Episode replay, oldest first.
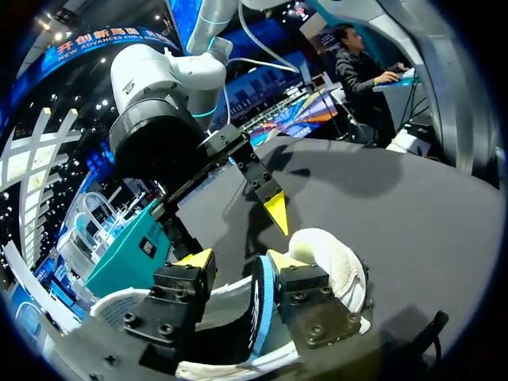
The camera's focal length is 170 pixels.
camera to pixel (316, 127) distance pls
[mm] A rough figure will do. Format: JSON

{"answer_mm": 2284}

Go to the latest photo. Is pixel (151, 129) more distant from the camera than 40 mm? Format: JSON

{"answer": true}

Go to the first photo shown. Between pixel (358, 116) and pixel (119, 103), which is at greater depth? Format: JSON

{"answer": "pixel (358, 116)"}

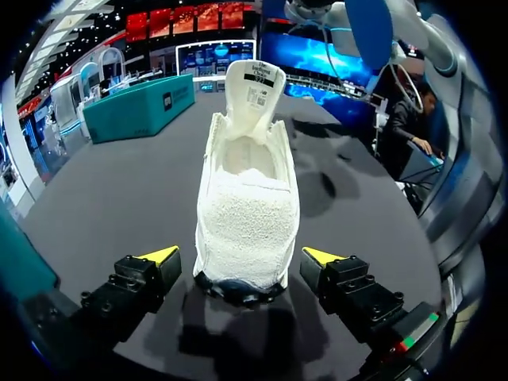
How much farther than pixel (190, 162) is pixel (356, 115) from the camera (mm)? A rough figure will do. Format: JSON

{"answer_mm": 1786}

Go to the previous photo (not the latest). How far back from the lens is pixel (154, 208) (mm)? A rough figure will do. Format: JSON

{"answer_mm": 169}

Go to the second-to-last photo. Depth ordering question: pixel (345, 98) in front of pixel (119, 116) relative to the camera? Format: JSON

{"answer": false}

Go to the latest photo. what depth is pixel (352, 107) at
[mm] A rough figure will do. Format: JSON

{"answer_mm": 2016}

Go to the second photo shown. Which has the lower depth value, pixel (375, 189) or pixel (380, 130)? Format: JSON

{"answer": "pixel (375, 189)"}

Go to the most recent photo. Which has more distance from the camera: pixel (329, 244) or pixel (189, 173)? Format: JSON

{"answer": "pixel (189, 173)"}

